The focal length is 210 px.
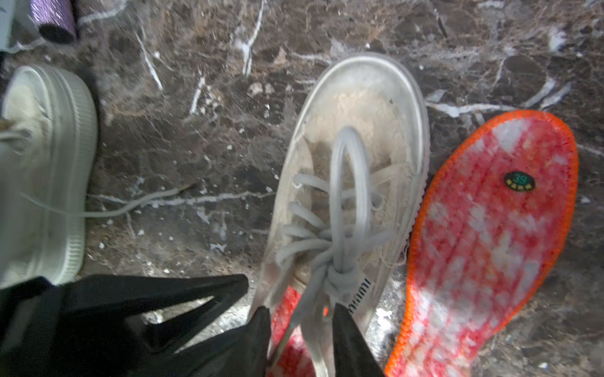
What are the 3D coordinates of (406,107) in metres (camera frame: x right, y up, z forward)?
(0.066, 0.049, 0.130)

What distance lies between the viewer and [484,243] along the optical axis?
14.1cm

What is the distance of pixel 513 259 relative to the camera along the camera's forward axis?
136 mm

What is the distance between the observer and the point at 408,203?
131 mm

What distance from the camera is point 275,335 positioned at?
133 mm

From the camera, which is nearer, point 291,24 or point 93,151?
point 291,24

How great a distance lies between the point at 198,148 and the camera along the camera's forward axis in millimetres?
227

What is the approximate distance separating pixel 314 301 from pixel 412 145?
10.5 cm

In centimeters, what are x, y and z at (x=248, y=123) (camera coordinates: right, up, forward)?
(-5.0, 6.5, 20.9)

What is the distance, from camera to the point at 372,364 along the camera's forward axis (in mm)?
62

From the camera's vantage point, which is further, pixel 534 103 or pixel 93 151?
pixel 93 151

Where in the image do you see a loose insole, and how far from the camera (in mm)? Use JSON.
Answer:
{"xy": [490, 235], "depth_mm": 141}

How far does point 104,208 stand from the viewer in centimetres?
26.7

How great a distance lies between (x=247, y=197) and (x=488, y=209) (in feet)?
0.624

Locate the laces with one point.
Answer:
(340,279)

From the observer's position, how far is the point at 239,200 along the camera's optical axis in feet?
0.686

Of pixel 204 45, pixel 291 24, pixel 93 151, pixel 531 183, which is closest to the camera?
pixel 531 183

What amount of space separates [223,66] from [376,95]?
168 mm

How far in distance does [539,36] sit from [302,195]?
191 millimetres
